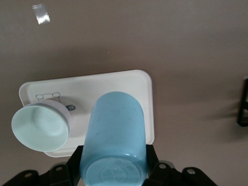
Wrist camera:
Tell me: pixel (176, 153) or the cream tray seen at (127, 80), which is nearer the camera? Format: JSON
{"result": "cream tray seen at (127, 80)"}
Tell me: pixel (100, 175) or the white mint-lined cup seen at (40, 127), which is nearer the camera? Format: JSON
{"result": "pixel (100, 175)"}
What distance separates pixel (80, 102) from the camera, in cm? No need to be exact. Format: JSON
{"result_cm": 36}
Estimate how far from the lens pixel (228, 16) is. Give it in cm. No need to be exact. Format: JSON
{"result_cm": 30}
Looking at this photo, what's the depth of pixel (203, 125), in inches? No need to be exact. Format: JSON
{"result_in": 16}
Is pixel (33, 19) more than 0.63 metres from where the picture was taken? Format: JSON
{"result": false}
